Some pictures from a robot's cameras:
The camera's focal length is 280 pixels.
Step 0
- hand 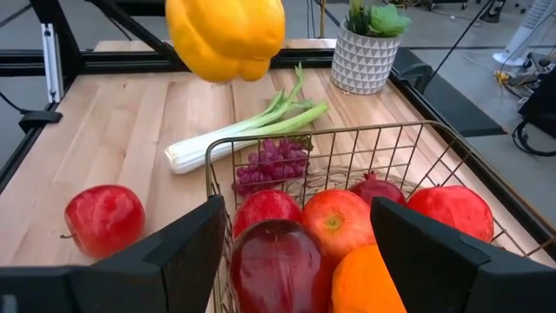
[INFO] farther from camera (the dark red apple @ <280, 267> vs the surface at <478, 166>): The surface at <478, 166>
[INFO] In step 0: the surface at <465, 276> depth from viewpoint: 6.2 centimeters
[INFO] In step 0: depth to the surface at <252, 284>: 18.9 centimeters
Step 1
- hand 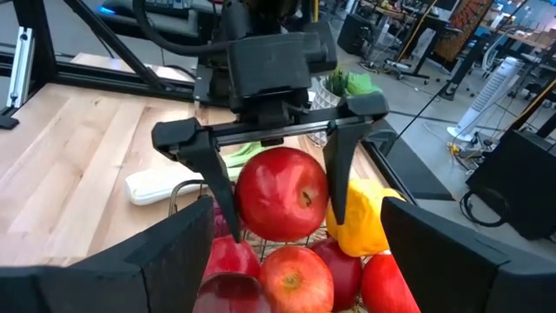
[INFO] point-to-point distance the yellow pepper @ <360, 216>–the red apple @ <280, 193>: 12.4 centimeters
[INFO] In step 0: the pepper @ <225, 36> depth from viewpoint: 16.2 centimeters
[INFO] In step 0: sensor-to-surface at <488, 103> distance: 231.6 centimeters
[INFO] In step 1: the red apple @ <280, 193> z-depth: 21.1 centimeters
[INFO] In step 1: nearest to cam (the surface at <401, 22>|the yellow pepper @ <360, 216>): The yellow pepper @ <360, 216>
